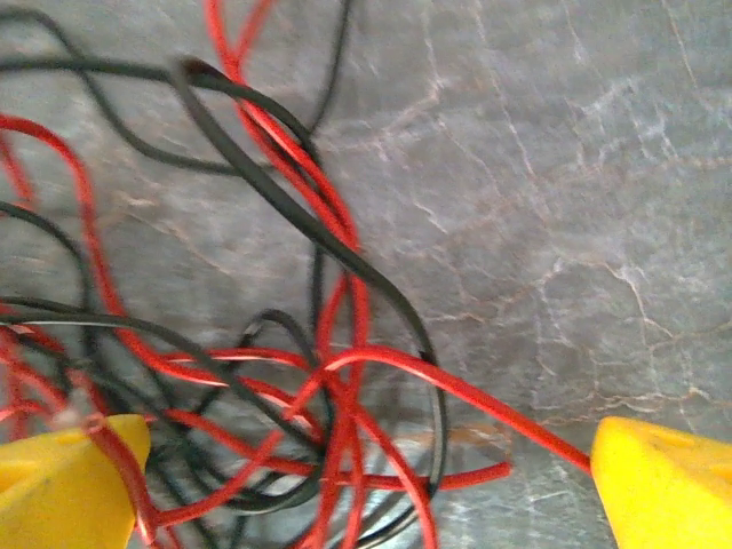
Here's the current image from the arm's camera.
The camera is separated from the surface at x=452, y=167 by 4.9 inches.
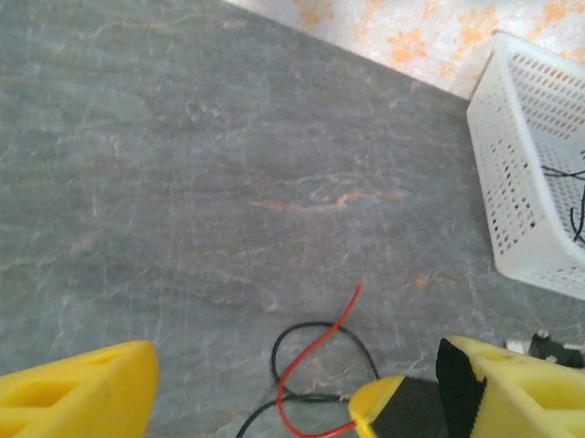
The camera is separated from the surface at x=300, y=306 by 12.4 inches.
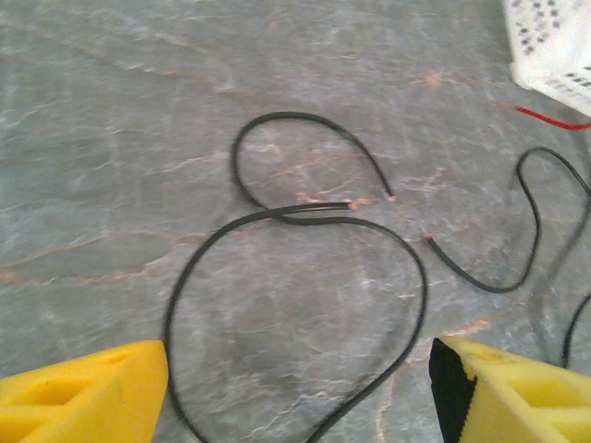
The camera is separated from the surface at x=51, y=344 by 4.7 inches.
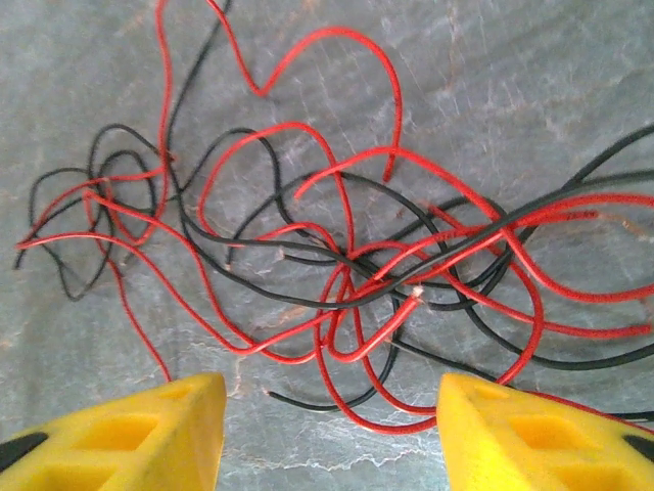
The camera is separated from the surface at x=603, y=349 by 6.1 inches.
